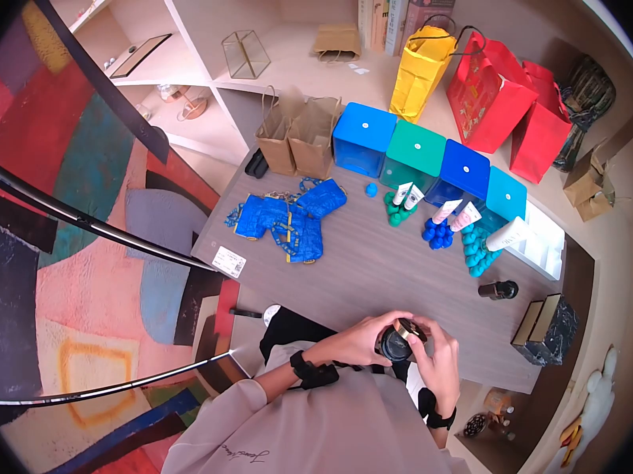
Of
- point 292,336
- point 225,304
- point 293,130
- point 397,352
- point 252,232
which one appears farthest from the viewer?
point 225,304

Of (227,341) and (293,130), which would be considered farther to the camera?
(227,341)

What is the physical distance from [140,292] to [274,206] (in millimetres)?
437

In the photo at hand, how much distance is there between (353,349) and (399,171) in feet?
1.384

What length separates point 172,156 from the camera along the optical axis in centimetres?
75.1

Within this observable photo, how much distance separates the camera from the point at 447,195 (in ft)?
1.795

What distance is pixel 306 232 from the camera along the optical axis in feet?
1.709

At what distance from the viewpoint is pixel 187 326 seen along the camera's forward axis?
0.749 metres

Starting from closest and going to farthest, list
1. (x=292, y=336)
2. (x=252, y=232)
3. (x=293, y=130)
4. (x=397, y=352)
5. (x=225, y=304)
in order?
(x=397, y=352), (x=293, y=130), (x=252, y=232), (x=292, y=336), (x=225, y=304)

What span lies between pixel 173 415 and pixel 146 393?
10.4cm

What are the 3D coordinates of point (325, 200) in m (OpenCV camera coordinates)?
(0.020, -0.082, 0.535)

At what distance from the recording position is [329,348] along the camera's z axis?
367mm

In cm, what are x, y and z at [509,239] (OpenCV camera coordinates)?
(38.0, 0.6, 36.7)

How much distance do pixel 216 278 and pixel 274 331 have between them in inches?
15.24

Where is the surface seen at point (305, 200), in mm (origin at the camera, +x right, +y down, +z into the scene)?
(-24, -82, 544)

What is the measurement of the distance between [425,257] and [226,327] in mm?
979

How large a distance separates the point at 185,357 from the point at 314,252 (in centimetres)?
67.7

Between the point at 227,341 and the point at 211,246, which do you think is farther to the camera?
the point at 227,341

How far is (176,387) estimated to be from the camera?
58.8 centimetres

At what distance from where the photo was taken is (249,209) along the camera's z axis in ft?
1.826

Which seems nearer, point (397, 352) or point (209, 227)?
point (397, 352)

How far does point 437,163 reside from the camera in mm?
447

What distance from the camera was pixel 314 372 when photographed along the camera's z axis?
38.8cm
